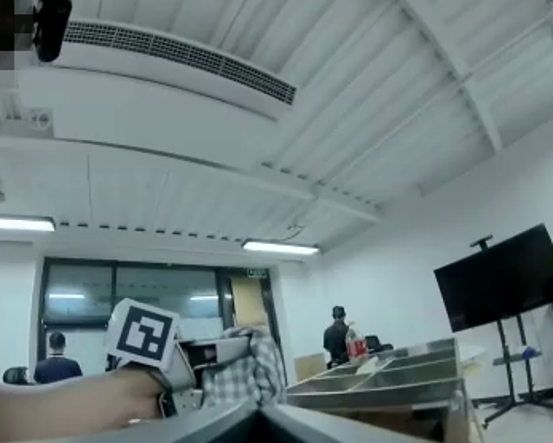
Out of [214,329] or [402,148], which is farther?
[214,329]

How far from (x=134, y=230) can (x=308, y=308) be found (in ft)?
9.697

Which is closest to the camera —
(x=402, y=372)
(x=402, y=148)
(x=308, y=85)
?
(x=402, y=372)

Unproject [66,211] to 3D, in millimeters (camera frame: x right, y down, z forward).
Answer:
(-2384, -242, 2248)

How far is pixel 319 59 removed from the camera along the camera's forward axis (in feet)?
5.378

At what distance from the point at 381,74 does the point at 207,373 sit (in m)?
2.250

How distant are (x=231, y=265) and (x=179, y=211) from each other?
1490mm

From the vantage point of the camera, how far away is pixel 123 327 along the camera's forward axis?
0.720 ft

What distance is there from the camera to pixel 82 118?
3.990 feet

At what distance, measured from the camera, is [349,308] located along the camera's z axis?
140.33 inches

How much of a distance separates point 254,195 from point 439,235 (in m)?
2.403

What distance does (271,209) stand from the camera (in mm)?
3179

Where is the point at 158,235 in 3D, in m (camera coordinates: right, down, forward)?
(-1.616, 0.139, 3.111)

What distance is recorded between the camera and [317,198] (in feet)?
9.117

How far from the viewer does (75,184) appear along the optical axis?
1.995 metres

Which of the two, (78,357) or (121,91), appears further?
(78,357)

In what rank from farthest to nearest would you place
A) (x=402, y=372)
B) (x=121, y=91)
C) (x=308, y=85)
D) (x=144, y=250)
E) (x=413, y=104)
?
1. (x=144, y=250)
2. (x=413, y=104)
3. (x=308, y=85)
4. (x=121, y=91)
5. (x=402, y=372)

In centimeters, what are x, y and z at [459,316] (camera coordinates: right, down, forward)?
(192.0, 87.5, 203.4)

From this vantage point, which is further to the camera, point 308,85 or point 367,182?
point 367,182

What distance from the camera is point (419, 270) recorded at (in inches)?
115.15

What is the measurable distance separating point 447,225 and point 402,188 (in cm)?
78.7

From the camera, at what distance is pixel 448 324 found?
7.985 ft

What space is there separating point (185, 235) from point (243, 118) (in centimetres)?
223.8
